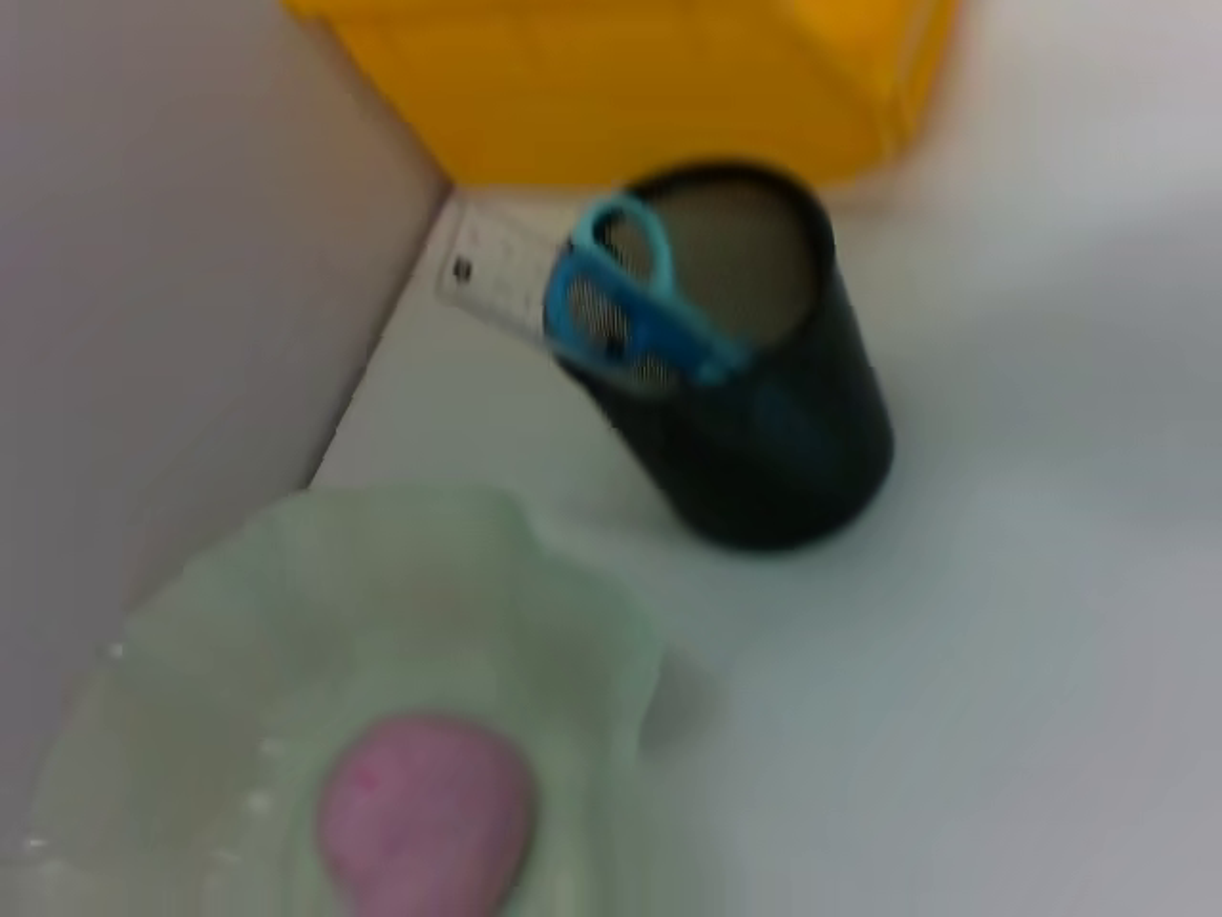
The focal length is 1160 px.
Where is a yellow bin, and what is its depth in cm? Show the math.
Pixel: (524, 90)
Edge pixels: (384, 92), (928, 92)
Apparent span = 928 - 384 = 544 px
Real span ≈ 21.1 cm
Depth = focal length * real span / apparent span = 1160 * 21.1 / 544 = 45.0 cm
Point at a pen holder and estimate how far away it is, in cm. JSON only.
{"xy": [770, 459], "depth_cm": 33.1}
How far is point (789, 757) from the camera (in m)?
0.344
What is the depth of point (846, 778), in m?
0.334
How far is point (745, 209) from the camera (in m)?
0.338
